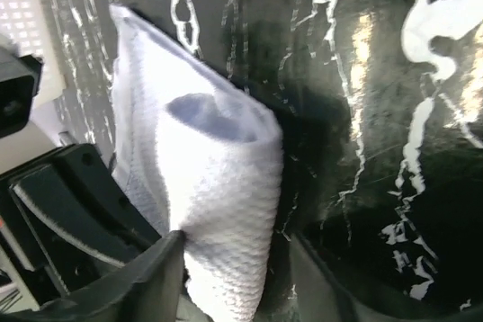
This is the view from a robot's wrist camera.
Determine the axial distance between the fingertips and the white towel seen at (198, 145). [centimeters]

1.1

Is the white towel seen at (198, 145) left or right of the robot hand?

left

